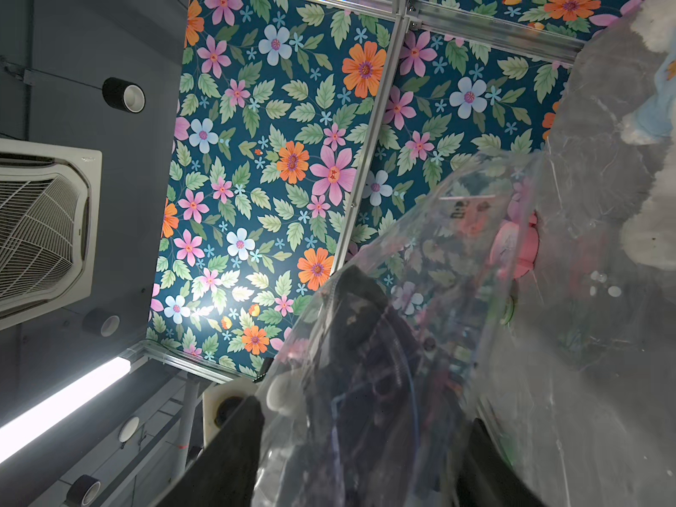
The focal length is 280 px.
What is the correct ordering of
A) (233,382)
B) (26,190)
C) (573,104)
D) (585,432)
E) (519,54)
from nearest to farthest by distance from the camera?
(233,382) < (585,432) < (573,104) < (519,54) < (26,190)

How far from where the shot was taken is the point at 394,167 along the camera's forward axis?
0.737 meters

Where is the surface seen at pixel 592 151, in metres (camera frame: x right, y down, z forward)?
(0.424, -0.159, 0.468)

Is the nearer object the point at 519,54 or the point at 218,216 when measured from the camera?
the point at 519,54

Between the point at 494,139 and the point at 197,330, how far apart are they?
1034 mm

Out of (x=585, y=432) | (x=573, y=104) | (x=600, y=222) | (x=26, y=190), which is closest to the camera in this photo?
(x=585, y=432)

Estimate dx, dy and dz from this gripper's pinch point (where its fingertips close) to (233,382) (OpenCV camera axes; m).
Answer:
(-0.069, 0.030, 0.091)

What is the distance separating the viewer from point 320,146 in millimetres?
753

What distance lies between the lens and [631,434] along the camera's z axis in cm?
30.1

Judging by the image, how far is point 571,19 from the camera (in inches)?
21.45

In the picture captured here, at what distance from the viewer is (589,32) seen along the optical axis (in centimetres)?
55.8

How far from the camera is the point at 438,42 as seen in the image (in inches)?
26.10

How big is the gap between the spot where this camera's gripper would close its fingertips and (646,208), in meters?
0.340

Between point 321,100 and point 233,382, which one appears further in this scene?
point 321,100

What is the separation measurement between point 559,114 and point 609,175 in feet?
0.830

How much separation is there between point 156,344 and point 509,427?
1069mm

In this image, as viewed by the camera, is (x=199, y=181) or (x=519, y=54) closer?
(x=519, y=54)

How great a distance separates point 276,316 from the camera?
0.892 meters

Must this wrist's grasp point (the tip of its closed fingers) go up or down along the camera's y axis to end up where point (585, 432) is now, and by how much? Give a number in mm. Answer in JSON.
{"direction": "down", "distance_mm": 158}

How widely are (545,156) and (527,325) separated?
13.48 inches

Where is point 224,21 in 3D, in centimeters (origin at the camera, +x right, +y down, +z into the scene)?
(-29.7, -56.8, 72.9)

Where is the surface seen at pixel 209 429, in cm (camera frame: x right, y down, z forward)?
(-7.4, 9.4, 16.6)

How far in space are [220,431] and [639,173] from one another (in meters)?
0.536

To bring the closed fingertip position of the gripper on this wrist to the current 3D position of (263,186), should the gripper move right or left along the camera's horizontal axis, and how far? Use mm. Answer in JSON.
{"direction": "left", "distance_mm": 211}

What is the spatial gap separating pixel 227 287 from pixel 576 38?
1.052 metres

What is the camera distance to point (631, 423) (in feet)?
0.997

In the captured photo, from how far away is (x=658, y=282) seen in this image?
312 millimetres
